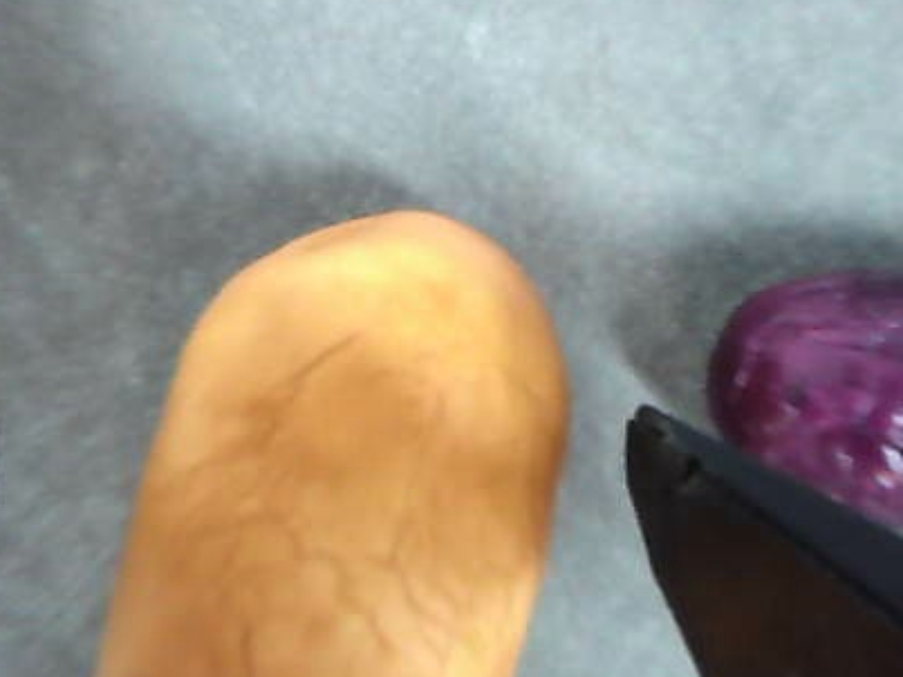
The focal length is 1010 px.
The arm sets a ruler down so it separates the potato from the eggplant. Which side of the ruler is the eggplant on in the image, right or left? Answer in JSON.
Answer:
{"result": "right"}
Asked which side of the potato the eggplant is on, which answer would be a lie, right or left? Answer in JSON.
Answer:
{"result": "left"}
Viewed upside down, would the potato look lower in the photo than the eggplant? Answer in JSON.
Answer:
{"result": "no"}
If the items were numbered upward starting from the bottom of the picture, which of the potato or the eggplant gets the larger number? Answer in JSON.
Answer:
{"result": "the eggplant"}
